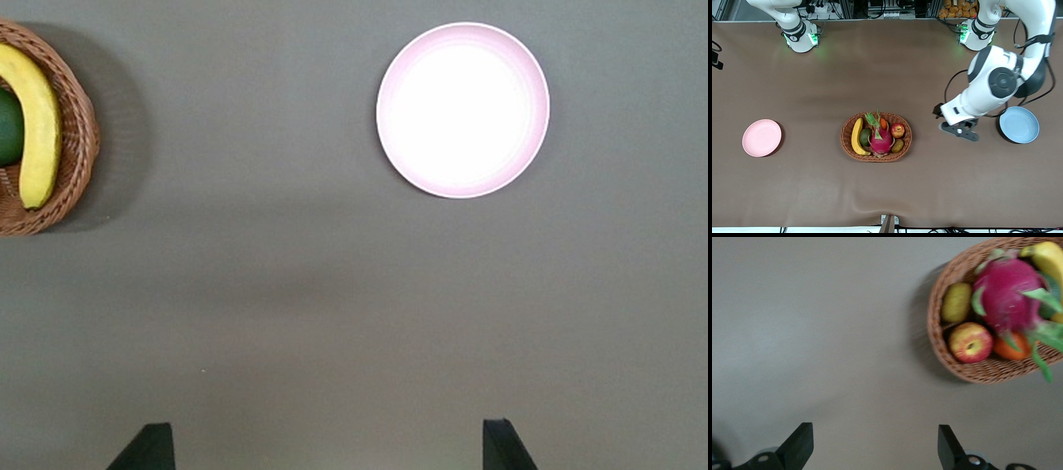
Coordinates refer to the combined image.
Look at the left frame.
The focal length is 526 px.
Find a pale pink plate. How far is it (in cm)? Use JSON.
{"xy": [464, 111], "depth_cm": 61.1}
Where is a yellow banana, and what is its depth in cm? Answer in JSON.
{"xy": [27, 109], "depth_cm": 56.9}
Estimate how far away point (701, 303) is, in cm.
65.9
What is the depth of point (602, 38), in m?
0.593
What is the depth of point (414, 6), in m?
0.595
